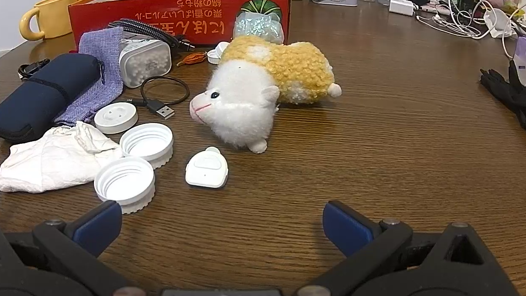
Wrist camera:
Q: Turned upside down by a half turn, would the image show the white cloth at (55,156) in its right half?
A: yes
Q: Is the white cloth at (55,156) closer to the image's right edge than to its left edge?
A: no
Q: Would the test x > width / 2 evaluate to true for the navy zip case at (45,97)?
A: no
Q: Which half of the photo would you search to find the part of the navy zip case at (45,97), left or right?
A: left
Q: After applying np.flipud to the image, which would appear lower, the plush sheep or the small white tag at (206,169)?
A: the plush sheep
